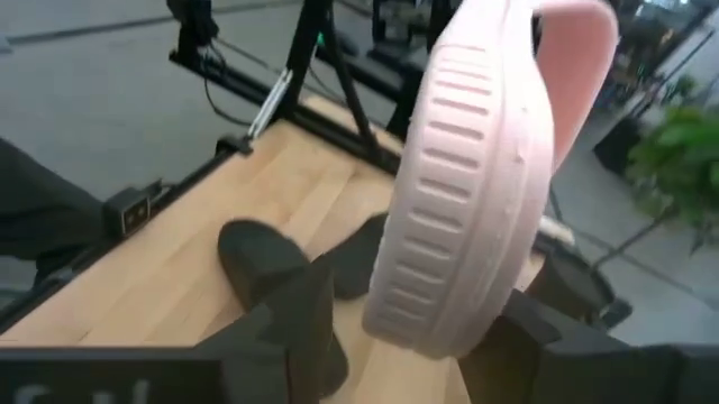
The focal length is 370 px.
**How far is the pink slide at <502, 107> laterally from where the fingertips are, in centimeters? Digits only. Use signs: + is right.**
+1.5

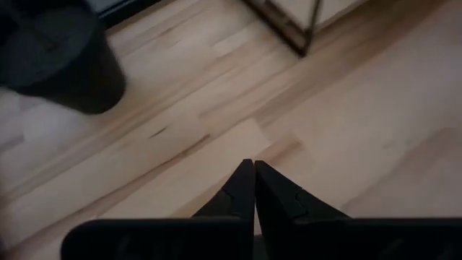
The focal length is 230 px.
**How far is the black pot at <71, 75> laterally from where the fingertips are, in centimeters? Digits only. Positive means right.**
-16.4

